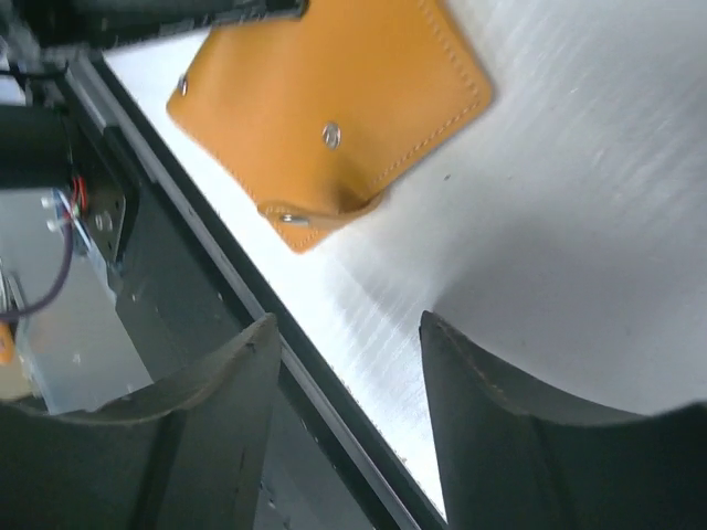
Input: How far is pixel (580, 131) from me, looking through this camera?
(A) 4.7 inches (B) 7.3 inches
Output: A
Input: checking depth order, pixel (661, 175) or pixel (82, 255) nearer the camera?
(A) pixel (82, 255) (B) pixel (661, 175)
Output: B
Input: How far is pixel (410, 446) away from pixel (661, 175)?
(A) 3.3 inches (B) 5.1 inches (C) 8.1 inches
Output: B
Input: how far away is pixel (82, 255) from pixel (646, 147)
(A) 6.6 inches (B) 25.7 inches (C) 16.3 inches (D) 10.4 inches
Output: C
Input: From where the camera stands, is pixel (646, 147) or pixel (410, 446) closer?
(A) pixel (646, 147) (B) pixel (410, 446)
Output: A
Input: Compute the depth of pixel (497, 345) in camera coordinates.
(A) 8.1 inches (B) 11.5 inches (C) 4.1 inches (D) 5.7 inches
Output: D
